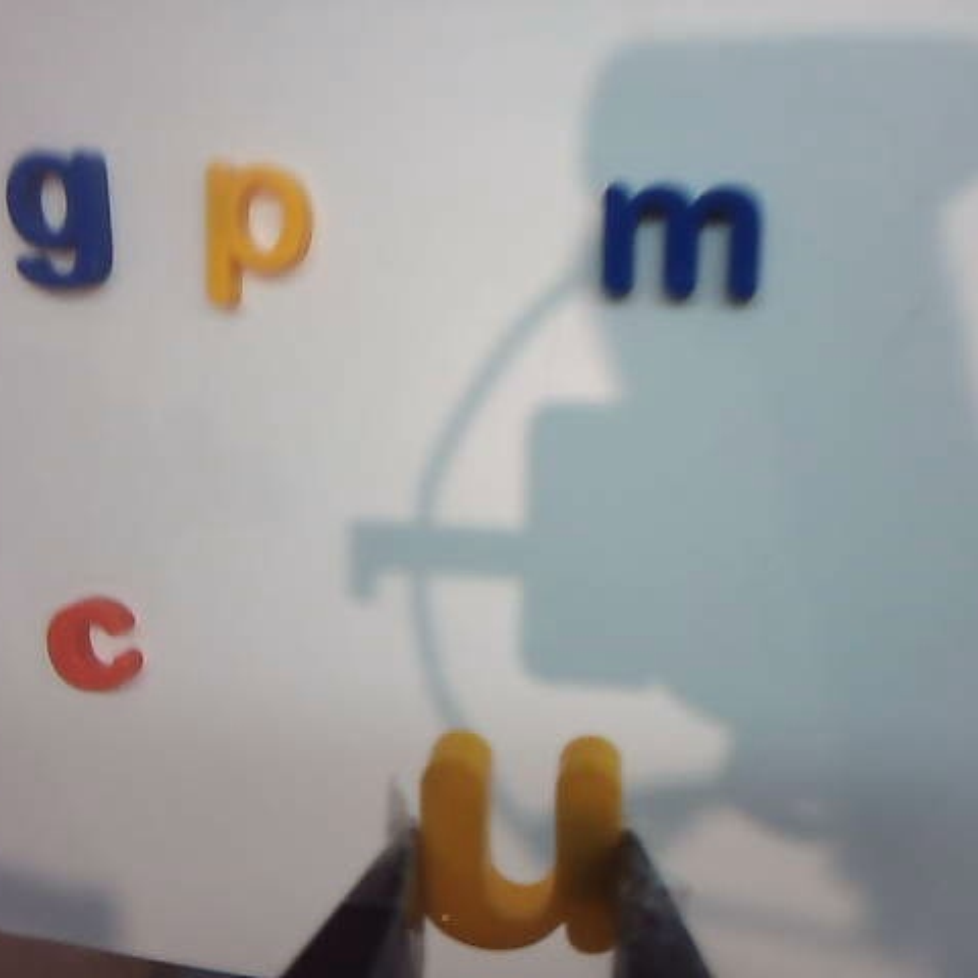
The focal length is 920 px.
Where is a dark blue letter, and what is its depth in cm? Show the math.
Location: (84, 233)
Edges: (59, 155), (59, 288)
Size in pixels = 288 − 155 = 133 px
Real size ≈ 3.0 cm
Depth = focal length × real size ÷ size in pixels = 920 × 3.0 ÷ 133 = 20.8 cm
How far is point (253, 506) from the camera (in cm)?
22.4
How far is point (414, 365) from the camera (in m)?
0.21
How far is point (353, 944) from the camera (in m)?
0.08
